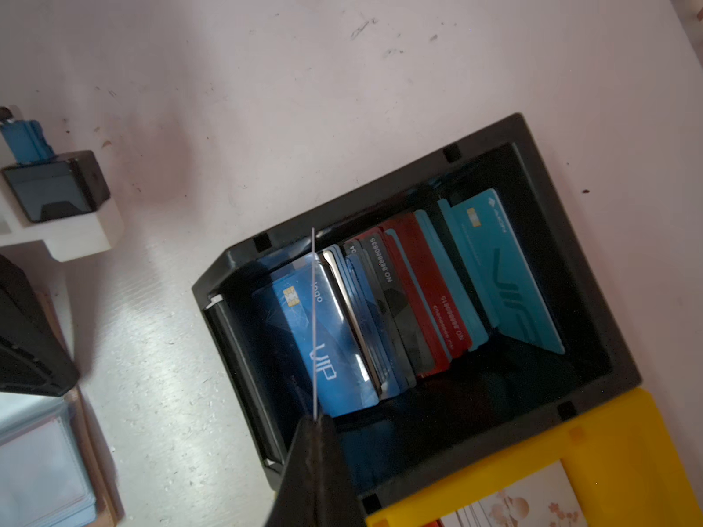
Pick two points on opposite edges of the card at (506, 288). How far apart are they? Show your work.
True span ≈ 8.5 cm
Edge pixels: (468, 199), (530, 343)
Span in pixels = √((530 − 468)² + (343 − 199)²) = 157 px
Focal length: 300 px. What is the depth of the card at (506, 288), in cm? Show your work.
Distance = focal length × true span / span in pixels = 300 × 8.5 / 157 = 16.2 cm
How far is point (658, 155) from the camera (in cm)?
20.4
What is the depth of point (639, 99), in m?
0.206
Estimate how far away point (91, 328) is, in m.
0.206
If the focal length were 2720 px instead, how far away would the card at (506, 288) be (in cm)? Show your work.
Distance = focal length × true span / span in pixels = 2720 × 8.5 / 157 = 147.3 cm
